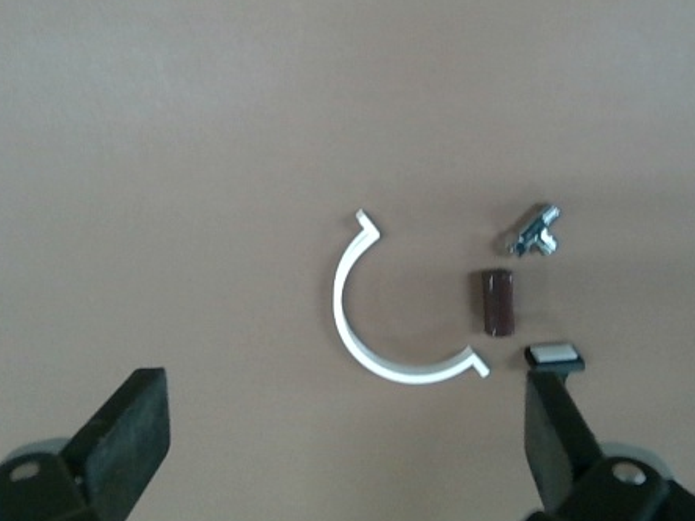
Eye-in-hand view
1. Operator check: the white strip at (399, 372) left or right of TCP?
It's right for the white strip at (399, 372).
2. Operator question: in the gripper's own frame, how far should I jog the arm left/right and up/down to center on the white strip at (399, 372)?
Move 2.4 centimeters to the right and 16.5 centimeters down.
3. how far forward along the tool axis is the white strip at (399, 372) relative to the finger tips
Approximately 40.7 centimeters.
